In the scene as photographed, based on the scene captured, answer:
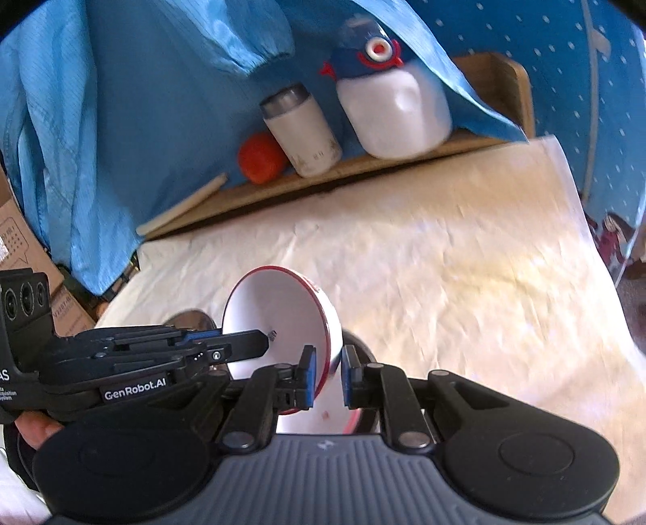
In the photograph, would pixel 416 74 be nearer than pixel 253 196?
Yes

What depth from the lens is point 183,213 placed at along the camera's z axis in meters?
0.497

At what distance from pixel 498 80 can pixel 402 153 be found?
18.0 centimetres

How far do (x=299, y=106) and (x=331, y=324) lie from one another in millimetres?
269

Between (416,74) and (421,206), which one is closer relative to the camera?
(416,74)

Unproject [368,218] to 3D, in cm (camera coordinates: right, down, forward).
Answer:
(5.2, -7.7, 36.8)

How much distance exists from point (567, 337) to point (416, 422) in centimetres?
20.9

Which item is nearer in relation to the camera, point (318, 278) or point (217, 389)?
point (217, 389)

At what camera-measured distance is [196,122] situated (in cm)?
39.0

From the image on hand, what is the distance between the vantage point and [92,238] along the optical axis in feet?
1.445

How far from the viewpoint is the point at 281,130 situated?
0.322m

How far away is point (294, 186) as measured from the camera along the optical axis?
38.9 centimetres

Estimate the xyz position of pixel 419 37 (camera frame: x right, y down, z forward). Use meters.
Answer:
(0.087, -0.229, 0.204)

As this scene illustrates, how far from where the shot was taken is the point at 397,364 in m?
0.241

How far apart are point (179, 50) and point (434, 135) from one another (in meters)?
0.341

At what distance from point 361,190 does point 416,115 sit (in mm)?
142

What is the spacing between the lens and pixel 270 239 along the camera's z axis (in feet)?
1.426

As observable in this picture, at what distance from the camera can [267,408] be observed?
0.069 m

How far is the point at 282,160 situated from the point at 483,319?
0.317 metres

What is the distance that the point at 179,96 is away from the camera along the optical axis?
1.161 ft

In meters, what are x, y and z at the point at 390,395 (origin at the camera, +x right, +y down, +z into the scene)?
(0.017, 0.032, 0.077)

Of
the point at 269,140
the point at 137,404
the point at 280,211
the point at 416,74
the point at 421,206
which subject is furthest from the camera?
the point at 280,211

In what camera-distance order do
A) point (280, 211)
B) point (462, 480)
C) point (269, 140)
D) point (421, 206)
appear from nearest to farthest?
point (462, 480) < point (421, 206) < point (269, 140) < point (280, 211)
